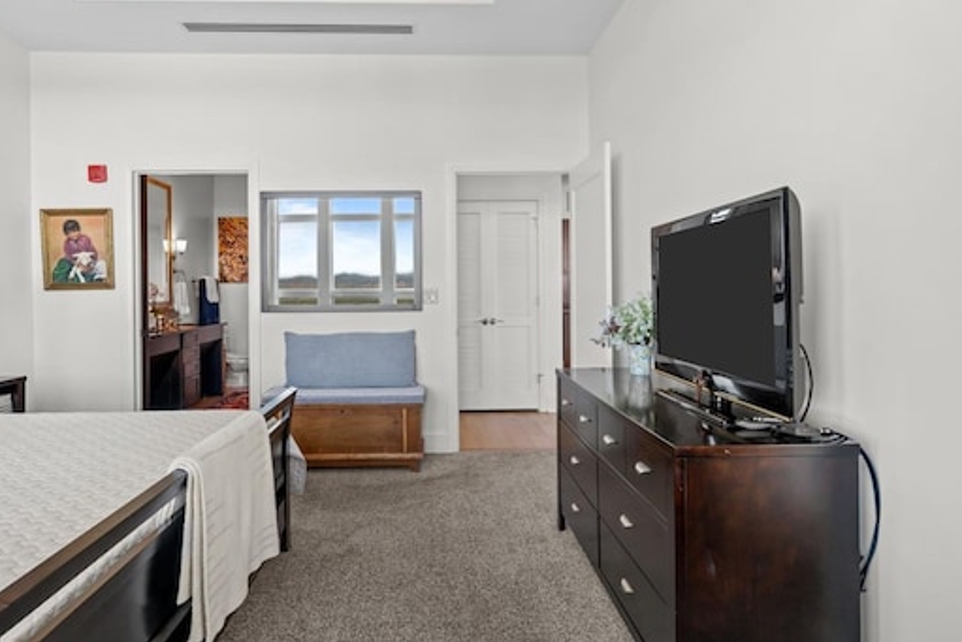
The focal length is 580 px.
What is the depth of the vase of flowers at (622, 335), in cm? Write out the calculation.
Opposite edges: (641, 295), (641, 376)
True size ≈ 38.3 cm
Apparent size = 376 - 295 = 81 px
Depth = focal length · true size / apparent size = 580 · 38.3 / 81 = 274.2 cm
